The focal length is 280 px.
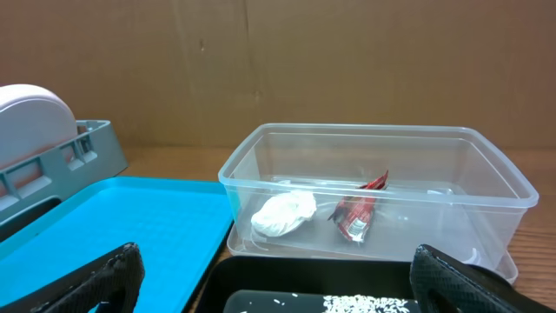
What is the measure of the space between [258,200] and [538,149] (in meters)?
0.582

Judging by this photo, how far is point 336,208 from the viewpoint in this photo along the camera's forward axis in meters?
0.300

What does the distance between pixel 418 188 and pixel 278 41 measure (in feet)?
1.198

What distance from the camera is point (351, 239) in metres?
0.330

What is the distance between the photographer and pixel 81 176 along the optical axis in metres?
0.502

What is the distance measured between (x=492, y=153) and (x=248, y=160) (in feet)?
0.996

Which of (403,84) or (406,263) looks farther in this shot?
(403,84)

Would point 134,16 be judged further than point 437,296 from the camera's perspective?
Yes

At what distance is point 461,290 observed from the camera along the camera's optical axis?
70 millimetres

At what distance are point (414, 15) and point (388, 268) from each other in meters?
0.436

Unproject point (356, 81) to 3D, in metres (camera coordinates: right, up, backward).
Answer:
(0.160, 0.146, -0.555)

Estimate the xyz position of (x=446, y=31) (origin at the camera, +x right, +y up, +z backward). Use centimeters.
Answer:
(30.0, 21.7, -49.1)

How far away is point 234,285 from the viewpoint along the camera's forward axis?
0.977 ft

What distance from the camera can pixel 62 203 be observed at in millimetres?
459

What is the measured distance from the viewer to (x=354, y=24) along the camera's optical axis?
510 millimetres

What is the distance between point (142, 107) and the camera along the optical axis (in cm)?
66.8

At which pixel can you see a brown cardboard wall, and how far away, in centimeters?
(278, 69), 57.1 centimeters

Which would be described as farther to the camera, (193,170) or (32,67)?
(32,67)
